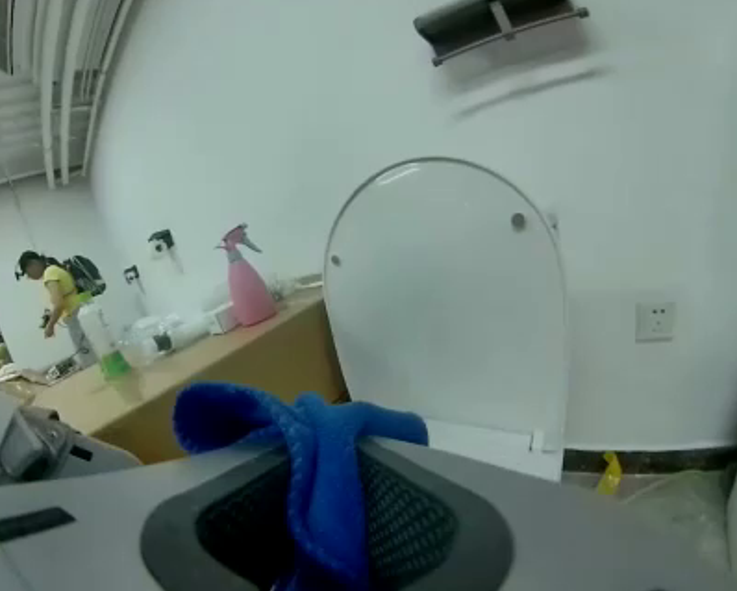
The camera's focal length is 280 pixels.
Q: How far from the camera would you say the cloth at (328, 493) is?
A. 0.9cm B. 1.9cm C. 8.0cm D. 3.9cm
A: C.
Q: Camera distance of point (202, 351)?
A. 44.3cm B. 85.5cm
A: A.
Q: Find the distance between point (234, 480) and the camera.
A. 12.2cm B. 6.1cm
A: B.
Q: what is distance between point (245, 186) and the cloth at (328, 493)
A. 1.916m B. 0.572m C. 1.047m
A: C.
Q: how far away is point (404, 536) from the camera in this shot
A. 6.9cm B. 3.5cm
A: A.
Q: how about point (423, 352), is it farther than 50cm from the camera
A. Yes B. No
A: B.
